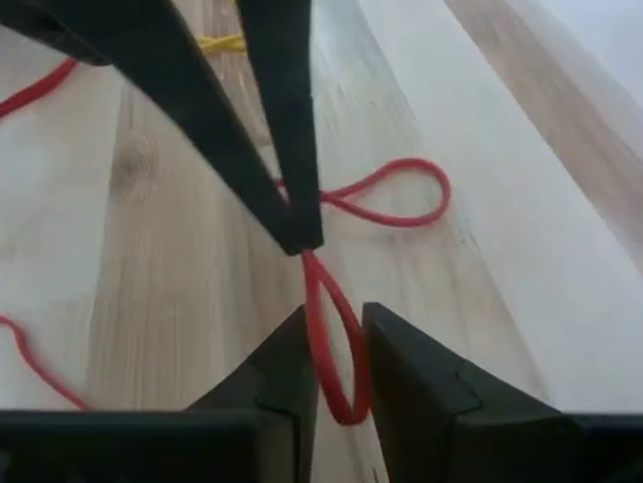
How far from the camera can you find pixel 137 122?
0.205 m

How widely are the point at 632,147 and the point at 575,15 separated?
9.5 cm

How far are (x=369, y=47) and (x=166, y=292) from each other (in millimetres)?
157

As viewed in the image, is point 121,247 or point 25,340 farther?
point 121,247

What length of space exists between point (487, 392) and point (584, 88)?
18.2 centimetres

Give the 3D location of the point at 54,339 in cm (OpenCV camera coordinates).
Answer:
(-8.8, 3.2, 14.3)

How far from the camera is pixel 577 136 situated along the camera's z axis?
181 millimetres

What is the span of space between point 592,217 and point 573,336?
0.048 meters

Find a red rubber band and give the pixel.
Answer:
(391, 192)

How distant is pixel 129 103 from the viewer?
8.48 inches

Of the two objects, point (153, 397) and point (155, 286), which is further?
point (155, 286)

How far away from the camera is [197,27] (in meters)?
0.252

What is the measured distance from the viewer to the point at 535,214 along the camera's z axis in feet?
0.525

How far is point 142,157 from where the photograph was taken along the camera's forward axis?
0.629ft

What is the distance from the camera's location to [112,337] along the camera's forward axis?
0.142 meters

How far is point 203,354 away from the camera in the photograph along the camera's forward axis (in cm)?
13.7

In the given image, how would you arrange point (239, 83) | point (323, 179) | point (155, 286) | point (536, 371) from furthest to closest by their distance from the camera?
point (239, 83)
point (323, 179)
point (155, 286)
point (536, 371)

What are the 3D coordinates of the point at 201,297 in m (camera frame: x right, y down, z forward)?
(-0.040, 0.019, 0.149)
